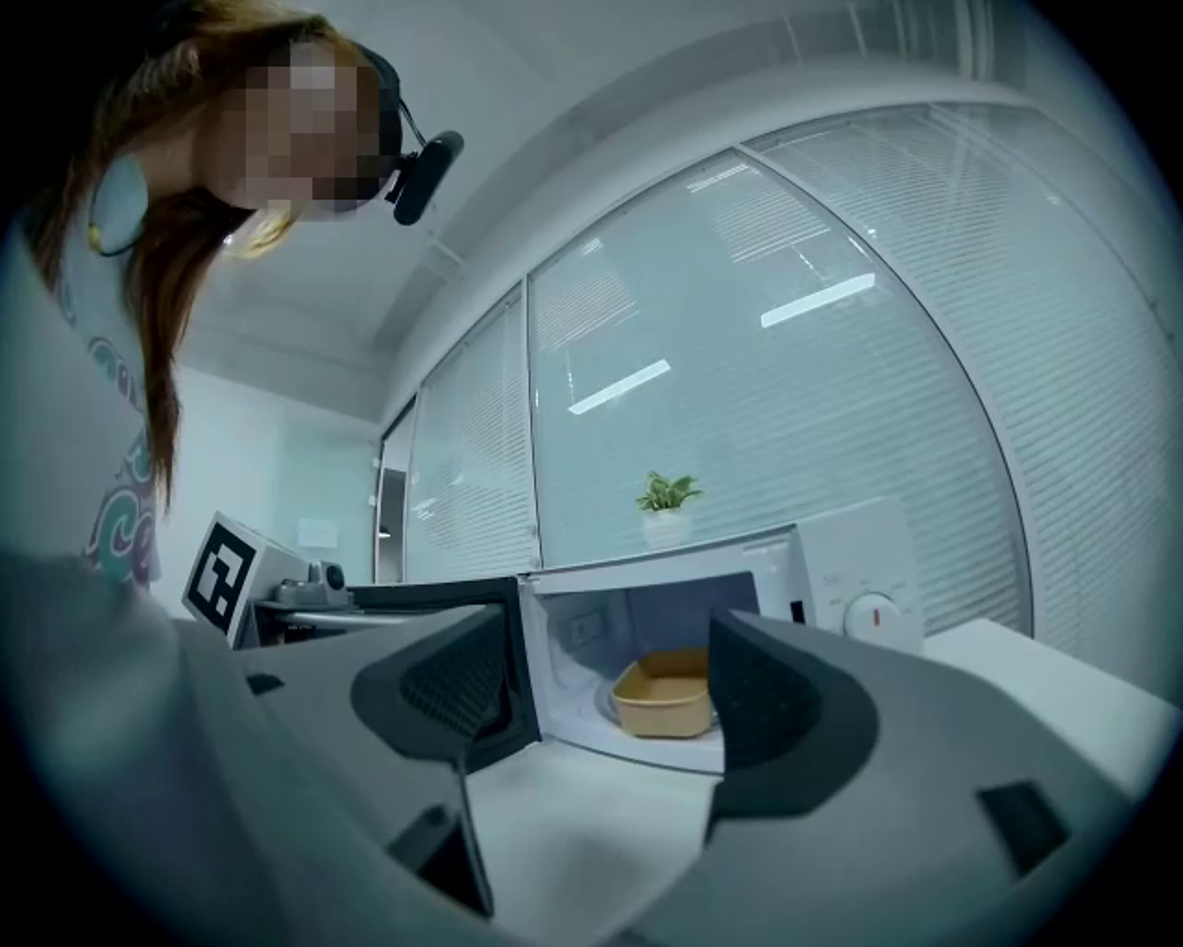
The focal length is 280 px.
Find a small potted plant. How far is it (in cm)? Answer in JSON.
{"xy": [662, 518], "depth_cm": 30.8}
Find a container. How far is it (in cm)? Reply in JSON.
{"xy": [675, 685], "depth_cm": 30.8}
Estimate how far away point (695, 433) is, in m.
0.582
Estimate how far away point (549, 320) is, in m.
0.979
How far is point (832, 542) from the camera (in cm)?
15.6
